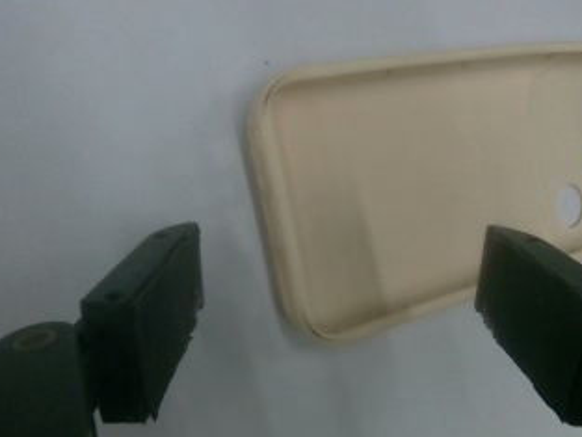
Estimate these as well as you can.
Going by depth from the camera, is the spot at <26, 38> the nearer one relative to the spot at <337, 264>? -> yes
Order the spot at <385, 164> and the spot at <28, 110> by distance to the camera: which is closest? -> the spot at <28, 110>
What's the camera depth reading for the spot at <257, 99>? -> 11.8 centimeters
